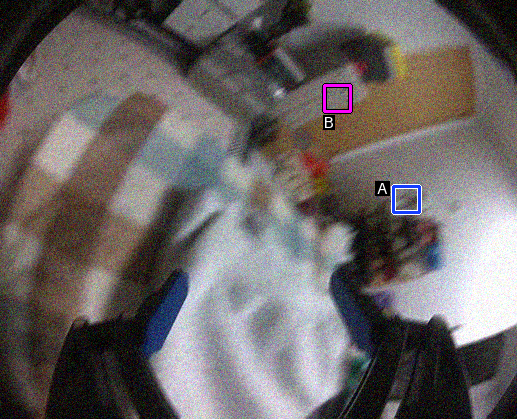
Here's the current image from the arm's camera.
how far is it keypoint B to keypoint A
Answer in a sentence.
From keypoint B to keypoint A it is 89.1 cm.

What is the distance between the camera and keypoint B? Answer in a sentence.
The z-distance from the camera to keypoint B is 91.6 cm.

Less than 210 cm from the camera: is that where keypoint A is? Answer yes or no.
Yes

